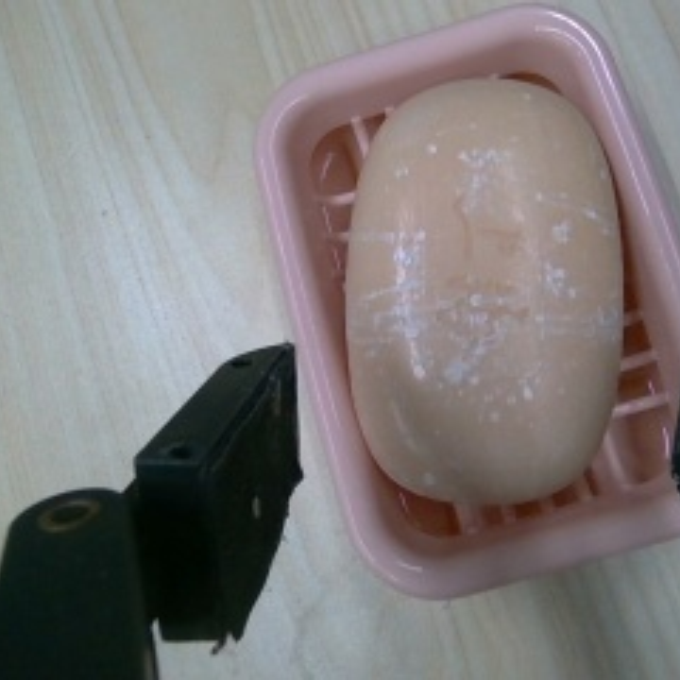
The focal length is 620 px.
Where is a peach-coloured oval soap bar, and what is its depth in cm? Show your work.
Position in the image: (483, 281)
Edge pixels: (484, 80), (484, 502)
Apparent size = 502 - 80 = 422 px
Physical size ~ 8.9 cm
Distance from the camera = focal length * physical size / apparent size = 620 * 8.9 / 422 = 13.1 cm
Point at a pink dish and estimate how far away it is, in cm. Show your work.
Position in the image: (446, 551)
Edge pixels: (409, 41), (570, 566)
Apparent size = sqrt((570 - 409)**2 + (566 - 41)**2) = 549 px
Physical size ~ 12.0 cm
Distance from the camera = focal length * physical size / apparent size = 620 * 12.0 / 549 = 13.6 cm
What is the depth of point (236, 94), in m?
0.18
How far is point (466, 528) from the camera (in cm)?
12.8
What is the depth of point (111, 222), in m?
0.18
